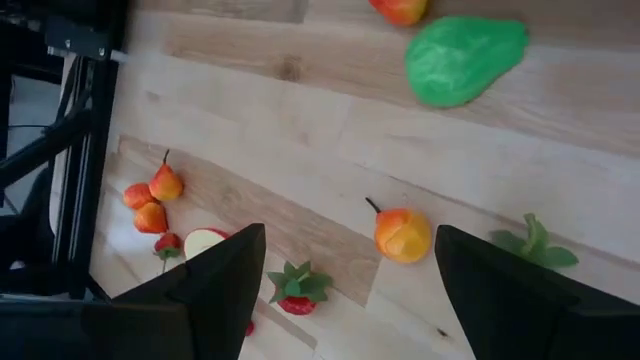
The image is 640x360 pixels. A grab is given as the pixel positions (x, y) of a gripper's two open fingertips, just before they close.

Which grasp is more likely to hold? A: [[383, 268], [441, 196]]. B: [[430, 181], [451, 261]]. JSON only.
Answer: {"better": "A", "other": "slips"}

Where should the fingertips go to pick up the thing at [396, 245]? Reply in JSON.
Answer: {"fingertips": [[370, 233], [451, 231]]}

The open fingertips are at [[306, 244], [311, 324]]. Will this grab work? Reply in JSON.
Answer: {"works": true}

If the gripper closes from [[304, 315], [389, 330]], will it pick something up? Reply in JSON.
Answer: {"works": false, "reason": "finger_hits_object"}

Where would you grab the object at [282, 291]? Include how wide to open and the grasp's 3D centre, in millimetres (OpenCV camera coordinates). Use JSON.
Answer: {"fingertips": [[277, 256], [340, 315]], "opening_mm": 65, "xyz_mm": [-10, 74, 234]}

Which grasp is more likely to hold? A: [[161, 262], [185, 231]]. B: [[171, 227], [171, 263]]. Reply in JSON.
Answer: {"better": "A", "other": "slips"}

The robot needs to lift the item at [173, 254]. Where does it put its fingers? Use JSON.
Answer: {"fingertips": [[161, 269], [184, 223]]}

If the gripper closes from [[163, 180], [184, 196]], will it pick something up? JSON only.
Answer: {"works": true}

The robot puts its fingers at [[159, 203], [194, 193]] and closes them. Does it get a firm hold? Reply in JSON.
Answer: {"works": false, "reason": "slips"}

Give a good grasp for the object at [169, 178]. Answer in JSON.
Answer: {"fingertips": [[163, 158], [179, 209]]}

